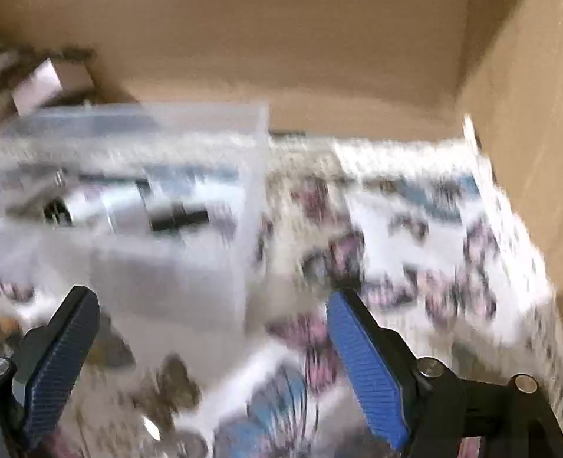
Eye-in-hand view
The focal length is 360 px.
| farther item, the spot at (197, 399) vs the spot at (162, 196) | spot at (162, 196) |
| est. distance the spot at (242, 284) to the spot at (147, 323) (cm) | 7.9 |
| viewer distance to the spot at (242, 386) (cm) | 19.0 |
